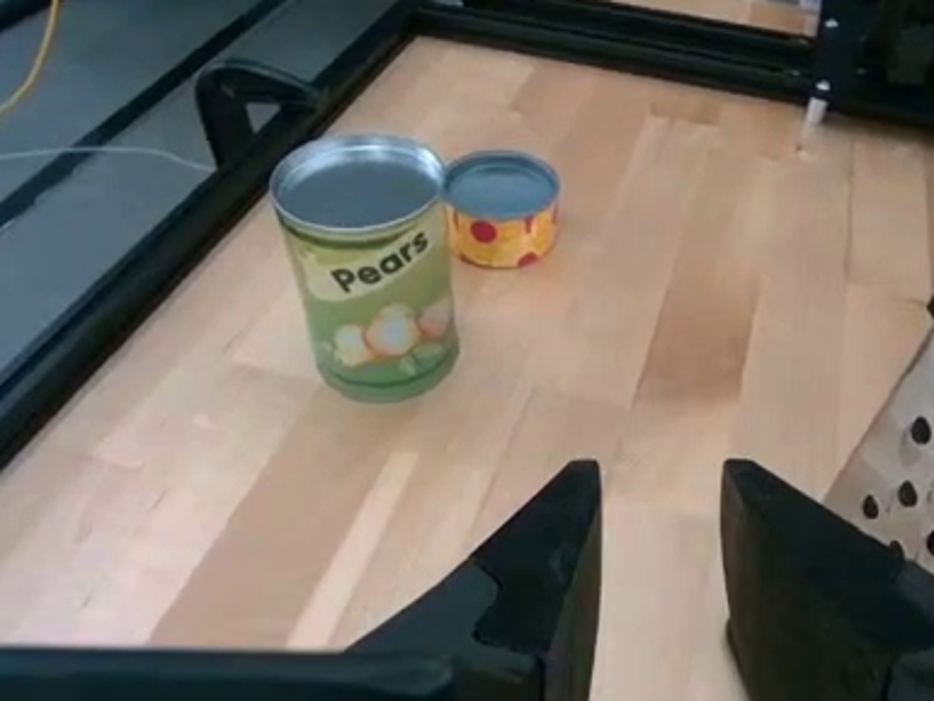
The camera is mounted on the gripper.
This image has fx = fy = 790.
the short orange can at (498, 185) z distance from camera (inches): 16.6
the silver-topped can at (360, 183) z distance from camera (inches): 12.2
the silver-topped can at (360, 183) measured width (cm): 6.0
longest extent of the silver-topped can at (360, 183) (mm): 112
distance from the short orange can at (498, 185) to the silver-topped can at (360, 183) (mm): 121
